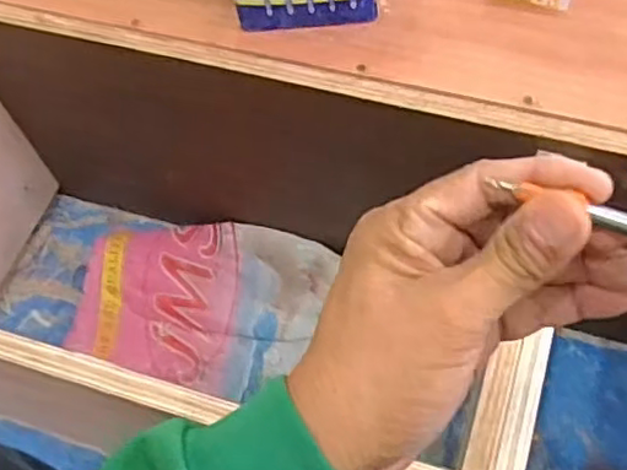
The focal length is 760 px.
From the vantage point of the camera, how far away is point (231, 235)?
895mm

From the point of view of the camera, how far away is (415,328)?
0.269 m

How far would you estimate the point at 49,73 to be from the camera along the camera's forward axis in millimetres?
759

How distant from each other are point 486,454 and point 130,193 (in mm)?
593

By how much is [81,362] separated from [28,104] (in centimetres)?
39.0

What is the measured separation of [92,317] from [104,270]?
0.055m

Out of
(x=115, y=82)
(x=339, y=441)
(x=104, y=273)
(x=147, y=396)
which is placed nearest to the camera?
(x=339, y=441)

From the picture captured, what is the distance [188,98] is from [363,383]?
19.42 inches

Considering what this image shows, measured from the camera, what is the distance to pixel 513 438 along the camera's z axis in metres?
0.499

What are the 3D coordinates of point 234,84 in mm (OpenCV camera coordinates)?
(-69, -135, 671)

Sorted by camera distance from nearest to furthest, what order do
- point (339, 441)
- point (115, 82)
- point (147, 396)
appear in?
point (339, 441), point (147, 396), point (115, 82)

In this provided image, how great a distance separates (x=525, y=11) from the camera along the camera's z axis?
0.640m

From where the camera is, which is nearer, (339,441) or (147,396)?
(339,441)

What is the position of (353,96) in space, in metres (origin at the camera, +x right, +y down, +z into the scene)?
(0.034, -0.116, 0.623)

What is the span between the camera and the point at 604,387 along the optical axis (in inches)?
32.41

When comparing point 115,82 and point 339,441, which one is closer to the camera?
point 339,441

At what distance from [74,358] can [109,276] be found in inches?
14.01

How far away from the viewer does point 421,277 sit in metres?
0.290

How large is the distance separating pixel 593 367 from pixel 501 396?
1.216ft

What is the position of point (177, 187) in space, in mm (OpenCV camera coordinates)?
(-153, -55, 862)

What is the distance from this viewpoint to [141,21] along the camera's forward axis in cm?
68.4

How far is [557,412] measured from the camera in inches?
32.19
